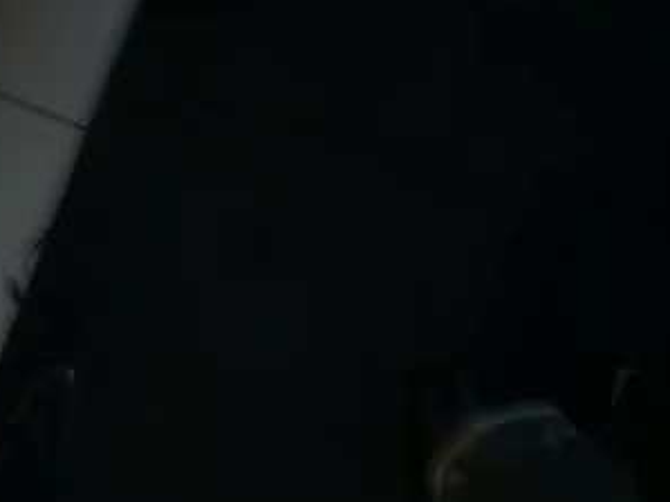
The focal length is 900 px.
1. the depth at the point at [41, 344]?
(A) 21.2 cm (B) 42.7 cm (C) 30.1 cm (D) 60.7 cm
D
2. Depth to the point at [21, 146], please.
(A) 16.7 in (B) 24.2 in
B
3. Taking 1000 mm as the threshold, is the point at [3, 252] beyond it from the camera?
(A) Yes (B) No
B
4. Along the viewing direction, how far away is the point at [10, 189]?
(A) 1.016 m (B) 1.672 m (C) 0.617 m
C
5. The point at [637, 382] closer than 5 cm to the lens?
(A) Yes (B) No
B
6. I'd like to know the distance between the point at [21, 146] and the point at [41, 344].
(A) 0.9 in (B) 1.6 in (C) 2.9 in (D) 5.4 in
D
